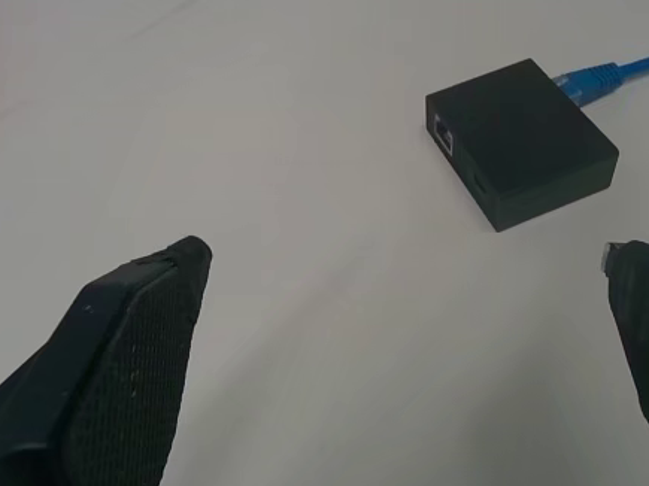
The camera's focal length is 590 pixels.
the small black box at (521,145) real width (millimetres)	46
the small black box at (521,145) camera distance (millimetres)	193
